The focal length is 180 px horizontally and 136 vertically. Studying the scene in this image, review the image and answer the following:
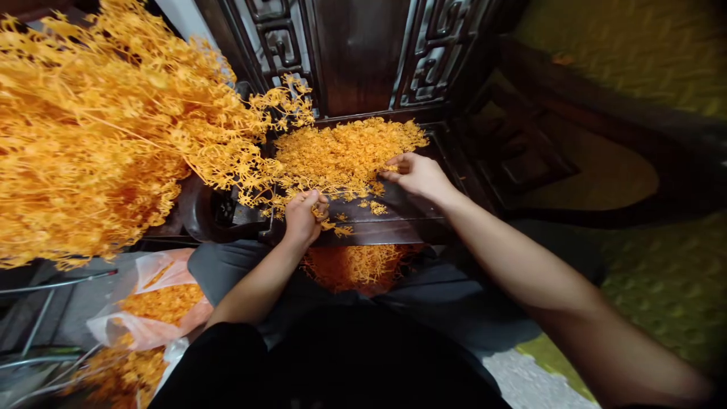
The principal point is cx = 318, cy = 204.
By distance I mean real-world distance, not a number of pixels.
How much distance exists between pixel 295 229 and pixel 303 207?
0.052m

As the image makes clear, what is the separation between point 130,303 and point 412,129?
107.3 cm

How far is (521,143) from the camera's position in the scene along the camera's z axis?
0.354 m

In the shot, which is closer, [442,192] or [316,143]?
[442,192]

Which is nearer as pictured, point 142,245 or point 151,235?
point 151,235

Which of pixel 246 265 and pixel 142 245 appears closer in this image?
pixel 246 265

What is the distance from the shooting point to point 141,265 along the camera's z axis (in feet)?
1.859

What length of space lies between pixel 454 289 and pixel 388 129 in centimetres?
50.8

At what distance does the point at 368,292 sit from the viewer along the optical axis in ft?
1.940

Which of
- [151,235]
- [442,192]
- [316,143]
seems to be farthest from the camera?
[316,143]

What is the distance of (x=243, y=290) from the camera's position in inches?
11.19

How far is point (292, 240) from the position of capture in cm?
29.7

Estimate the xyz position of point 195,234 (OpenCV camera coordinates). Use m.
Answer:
(-0.183, 0.059, 0.265)

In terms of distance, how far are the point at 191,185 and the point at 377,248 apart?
0.531 meters

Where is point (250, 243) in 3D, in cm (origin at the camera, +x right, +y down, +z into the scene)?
(-15.7, 11.8, 41.4)

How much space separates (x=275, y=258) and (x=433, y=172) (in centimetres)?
31.7

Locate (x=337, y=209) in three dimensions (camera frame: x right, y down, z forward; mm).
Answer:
(54, 19, 486)

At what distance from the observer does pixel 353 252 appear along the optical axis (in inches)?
22.17

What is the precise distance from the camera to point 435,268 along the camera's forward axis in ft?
1.172

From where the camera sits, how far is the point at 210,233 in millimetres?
271

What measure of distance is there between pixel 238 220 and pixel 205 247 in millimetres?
531

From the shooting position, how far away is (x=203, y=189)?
268 mm

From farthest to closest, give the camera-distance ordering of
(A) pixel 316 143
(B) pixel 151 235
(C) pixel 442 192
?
1. (A) pixel 316 143
2. (B) pixel 151 235
3. (C) pixel 442 192
